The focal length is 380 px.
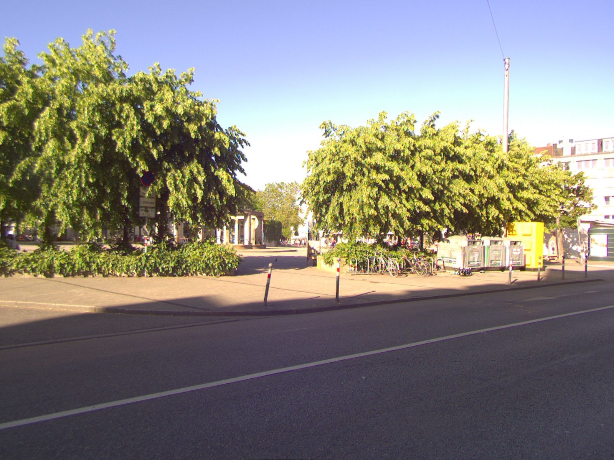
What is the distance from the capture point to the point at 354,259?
15.9 metres

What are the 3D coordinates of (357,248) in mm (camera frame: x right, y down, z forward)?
(2117, 778, 16286)

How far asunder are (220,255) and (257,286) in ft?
11.3

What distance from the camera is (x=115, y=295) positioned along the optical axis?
8824 millimetres

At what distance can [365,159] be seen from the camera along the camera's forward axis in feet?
52.1

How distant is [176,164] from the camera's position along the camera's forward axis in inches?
523

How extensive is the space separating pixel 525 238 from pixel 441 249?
540cm

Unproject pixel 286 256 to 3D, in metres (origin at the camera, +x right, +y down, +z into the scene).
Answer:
(-1.31, 1.61, 23.78)

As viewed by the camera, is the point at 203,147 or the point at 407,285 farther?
the point at 203,147

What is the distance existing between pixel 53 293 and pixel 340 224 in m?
11.2

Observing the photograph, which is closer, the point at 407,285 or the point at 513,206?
the point at 407,285

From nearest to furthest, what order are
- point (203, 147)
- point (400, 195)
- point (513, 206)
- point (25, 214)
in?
point (25, 214) → point (203, 147) → point (400, 195) → point (513, 206)

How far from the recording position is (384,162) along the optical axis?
15.5 meters

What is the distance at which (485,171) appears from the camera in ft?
61.9

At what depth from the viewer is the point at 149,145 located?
1217cm

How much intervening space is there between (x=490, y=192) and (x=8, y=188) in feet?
66.4

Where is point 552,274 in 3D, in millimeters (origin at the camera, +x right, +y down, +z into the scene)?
(10574, 1851, 16956)

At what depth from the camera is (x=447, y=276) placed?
15.2 meters

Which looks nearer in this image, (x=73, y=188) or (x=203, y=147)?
(x=73, y=188)

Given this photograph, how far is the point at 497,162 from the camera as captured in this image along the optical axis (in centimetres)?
2030

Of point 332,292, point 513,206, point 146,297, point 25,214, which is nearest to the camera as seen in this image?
point 146,297

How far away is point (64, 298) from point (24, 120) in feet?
20.9

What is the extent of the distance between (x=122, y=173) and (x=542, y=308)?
12478mm
